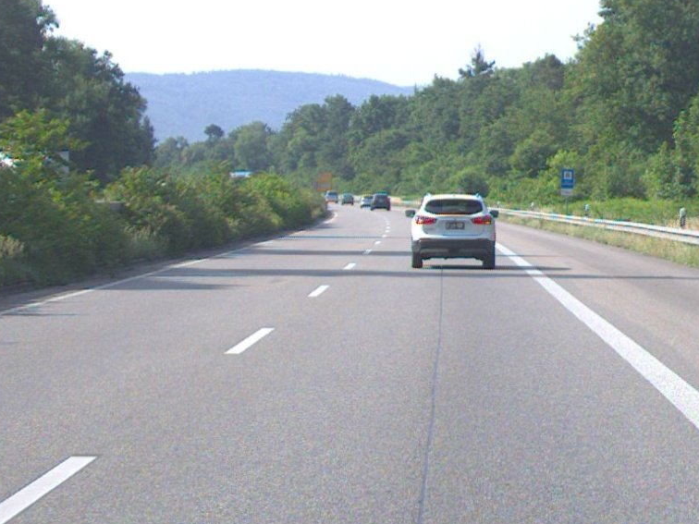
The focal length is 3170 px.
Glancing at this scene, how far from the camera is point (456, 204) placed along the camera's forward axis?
6663 centimetres

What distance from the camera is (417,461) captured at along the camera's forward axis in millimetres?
18525

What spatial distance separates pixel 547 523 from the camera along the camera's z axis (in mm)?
15058

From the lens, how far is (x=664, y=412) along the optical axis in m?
22.9

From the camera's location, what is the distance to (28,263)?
48.1 meters

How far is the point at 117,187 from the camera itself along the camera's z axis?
218ft

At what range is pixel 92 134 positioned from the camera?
6115cm
